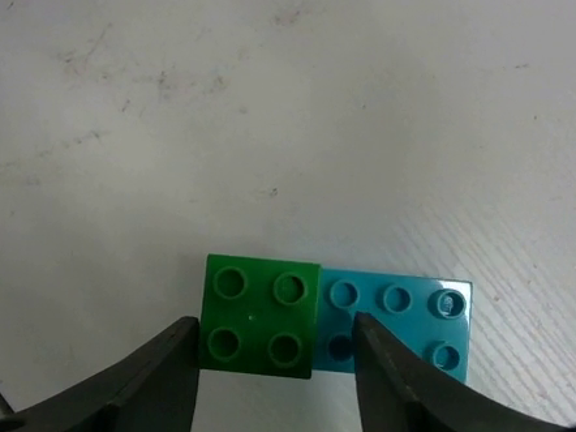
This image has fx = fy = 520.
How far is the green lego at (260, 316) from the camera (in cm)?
13.8
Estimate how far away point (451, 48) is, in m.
0.18
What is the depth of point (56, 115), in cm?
18.3
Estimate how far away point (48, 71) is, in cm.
18.4
